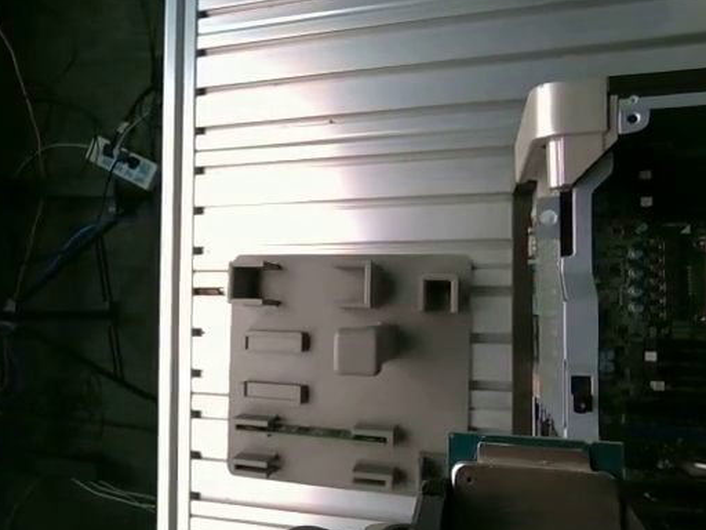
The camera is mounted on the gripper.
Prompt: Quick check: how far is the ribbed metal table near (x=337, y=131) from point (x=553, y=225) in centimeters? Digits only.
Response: 19.9

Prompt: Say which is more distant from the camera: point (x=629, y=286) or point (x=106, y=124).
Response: point (x=106, y=124)

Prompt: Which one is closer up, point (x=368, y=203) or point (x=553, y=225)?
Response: point (x=553, y=225)

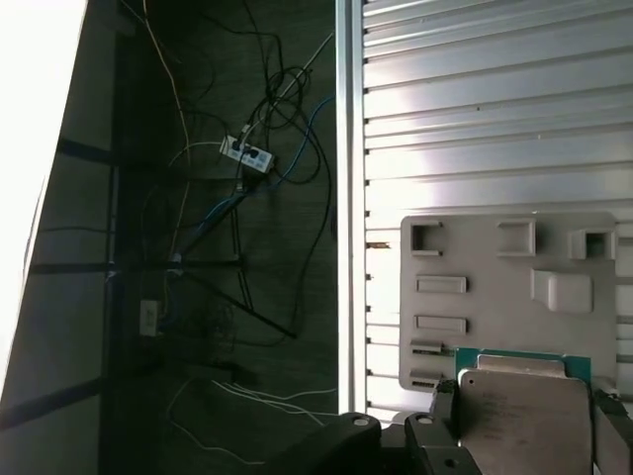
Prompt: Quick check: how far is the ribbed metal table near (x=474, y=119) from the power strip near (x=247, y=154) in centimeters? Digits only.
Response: 110.7

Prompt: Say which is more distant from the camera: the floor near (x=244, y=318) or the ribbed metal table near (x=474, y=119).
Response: floor

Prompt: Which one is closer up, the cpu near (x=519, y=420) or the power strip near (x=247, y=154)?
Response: cpu

